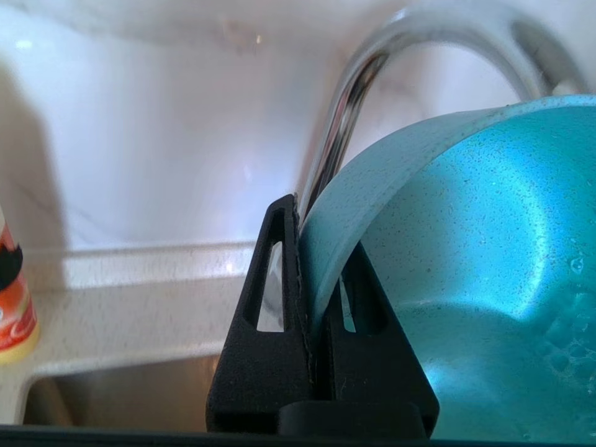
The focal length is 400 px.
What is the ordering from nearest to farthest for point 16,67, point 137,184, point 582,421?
point 582,421 < point 16,67 < point 137,184

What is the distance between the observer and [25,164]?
0.34 m

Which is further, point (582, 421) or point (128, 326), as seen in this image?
point (128, 326)

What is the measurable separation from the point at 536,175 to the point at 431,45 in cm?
30.6

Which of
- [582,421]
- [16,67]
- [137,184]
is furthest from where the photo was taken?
[137,184]

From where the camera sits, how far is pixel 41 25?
0.945 ft

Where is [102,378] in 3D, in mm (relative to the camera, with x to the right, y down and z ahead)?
(-190, 151, 373)

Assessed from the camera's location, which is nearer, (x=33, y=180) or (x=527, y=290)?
(x=527, y=290)

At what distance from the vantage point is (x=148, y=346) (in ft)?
1.30

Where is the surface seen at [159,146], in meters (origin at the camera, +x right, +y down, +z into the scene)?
(-0.133, -0.074, 0.376)

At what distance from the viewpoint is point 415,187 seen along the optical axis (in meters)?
0.15

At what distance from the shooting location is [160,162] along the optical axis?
0.39 meters

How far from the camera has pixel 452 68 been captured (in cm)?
44.0

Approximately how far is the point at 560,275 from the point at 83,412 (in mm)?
408

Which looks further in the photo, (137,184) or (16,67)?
(137,184)

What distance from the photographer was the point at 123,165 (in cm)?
37.5

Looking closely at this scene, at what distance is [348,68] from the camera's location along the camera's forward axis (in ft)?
1.23

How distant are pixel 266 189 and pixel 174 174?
0.335ft

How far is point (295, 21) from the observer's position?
0.35 metres

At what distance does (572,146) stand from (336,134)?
0.27 meters

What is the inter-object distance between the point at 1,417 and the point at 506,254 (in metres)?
0.39

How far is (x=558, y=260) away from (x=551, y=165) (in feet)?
0.14

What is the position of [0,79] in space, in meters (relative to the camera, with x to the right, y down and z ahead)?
(-0.235, -0.114, 0.299)
